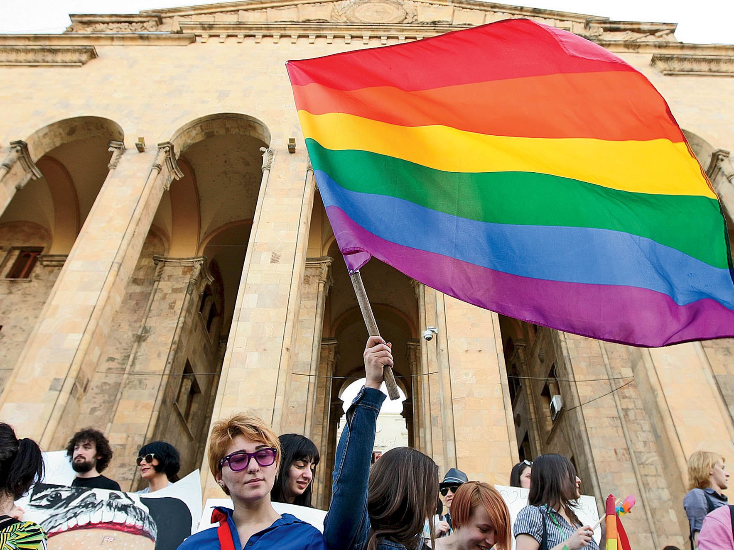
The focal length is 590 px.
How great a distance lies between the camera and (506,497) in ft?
20.9

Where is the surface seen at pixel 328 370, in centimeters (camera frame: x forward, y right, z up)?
(1847, -119, -295)

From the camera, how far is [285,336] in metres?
10.2

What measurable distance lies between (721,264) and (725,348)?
12575 mm

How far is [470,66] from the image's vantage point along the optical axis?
5275 mm

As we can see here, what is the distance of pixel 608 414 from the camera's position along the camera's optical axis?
45.2 ft

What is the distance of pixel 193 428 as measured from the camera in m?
17.6

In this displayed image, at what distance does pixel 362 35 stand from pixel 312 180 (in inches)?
248

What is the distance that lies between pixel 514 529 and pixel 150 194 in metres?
11.1

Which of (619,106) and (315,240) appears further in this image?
(315,240)

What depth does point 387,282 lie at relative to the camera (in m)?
20.5

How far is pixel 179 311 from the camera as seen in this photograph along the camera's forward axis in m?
16.1

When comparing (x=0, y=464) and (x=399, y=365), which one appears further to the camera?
(x=399, y=365)

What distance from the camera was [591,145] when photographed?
5061 mm

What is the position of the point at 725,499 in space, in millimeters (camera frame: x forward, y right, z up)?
(5039, 3117, -1952)

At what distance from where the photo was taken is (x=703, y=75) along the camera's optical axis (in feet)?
50.8

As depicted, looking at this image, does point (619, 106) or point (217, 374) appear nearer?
point (619, 106)

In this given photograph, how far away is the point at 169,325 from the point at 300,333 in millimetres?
3951

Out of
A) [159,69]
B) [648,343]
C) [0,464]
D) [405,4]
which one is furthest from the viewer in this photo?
[405,4]

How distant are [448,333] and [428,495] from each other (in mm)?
8488

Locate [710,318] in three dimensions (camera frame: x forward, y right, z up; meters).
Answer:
(4.09, 2.44, -0.31)

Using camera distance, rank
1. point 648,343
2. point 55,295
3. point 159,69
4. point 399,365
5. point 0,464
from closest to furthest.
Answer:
point 0,464, point 648,343, point 55,295, point 159,69, point 399,365

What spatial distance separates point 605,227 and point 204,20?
17363 mm
